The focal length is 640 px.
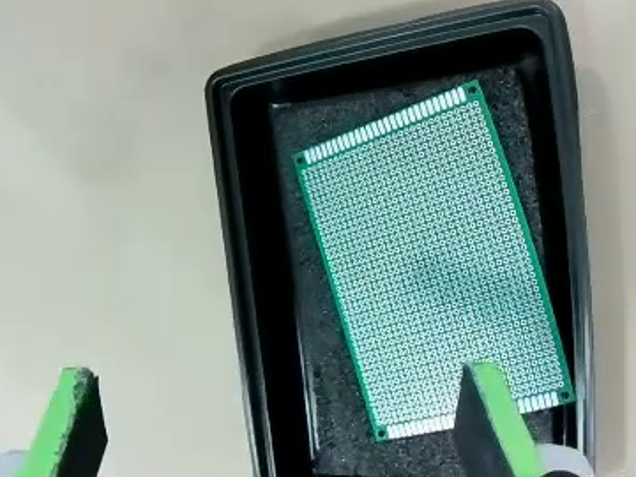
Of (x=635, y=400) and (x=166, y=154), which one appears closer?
(x=635, y=400)

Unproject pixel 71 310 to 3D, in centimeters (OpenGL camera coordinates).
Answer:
(-13.8, -4.2, -33.8)

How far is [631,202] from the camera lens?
21.5cm

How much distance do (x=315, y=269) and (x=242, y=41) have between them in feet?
0.35

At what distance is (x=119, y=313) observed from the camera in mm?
322

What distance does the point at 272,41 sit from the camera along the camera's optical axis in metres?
0.27

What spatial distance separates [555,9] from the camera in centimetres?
19.0

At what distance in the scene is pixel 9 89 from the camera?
1.134ft

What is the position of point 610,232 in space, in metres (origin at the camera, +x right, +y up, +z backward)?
(0.109, 0.001, -0.219)

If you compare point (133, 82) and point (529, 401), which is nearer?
point (529, 401)

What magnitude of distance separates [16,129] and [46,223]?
6.2 cm

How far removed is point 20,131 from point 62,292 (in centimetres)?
9.9

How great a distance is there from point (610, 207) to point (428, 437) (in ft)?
0.37

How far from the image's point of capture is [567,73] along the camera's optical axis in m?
0.19

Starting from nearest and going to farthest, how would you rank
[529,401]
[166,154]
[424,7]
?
[529,401]
[424,7]
[166,154]

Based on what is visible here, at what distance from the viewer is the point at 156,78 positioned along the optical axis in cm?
29.8

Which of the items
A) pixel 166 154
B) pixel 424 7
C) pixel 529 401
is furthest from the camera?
pixel 166 154

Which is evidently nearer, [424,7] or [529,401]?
[529,401]

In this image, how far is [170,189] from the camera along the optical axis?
0.984ft

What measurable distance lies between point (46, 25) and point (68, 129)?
0.215 ft

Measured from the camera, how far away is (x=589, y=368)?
198 mm

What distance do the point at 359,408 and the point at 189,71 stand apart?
17.1 cm

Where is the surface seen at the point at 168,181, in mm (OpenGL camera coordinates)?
(-72, 27, -300)
